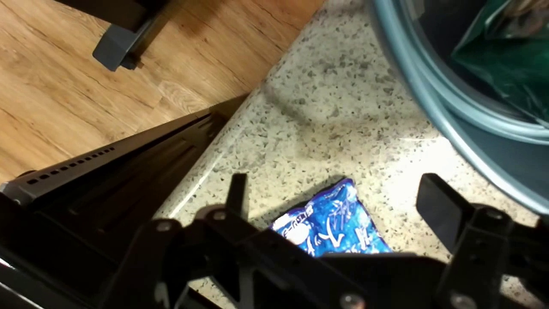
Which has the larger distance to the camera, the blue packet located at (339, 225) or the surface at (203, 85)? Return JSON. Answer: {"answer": "surface at (203, 85)"}
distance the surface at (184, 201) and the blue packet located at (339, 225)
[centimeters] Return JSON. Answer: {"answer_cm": 12}
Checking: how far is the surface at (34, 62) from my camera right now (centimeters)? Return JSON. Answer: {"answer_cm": 102}
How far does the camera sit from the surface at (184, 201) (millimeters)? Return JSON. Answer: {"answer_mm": 239}
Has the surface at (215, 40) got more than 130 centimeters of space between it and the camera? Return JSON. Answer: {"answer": false}
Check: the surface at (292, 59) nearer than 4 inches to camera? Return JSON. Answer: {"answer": false}
